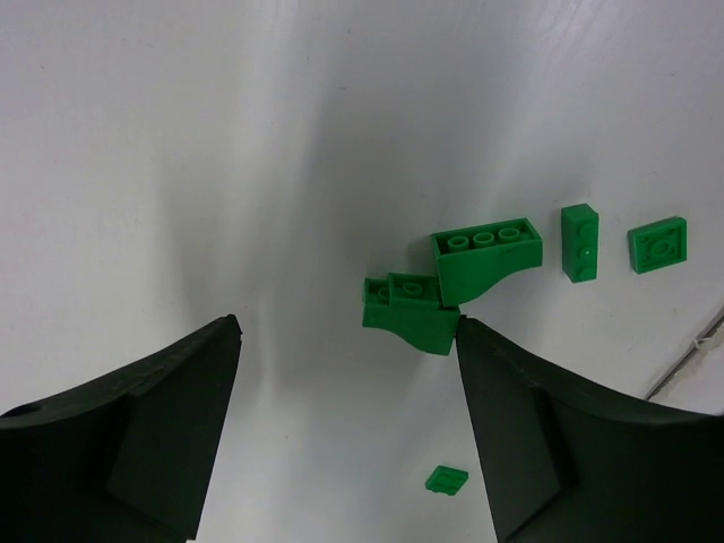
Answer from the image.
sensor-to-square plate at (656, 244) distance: 14.4 centimetres
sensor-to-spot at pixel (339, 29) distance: 11.5 centimetres
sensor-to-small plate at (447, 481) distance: 21.2 centimetres
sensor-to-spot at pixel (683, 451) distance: 4.7 centimetres
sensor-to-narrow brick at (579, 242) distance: 13.7 centimetres
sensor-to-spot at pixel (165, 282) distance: 15.5 centimetres
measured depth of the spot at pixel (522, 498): 8.9 centimetres
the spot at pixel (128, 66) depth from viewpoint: 11.9 centimetres
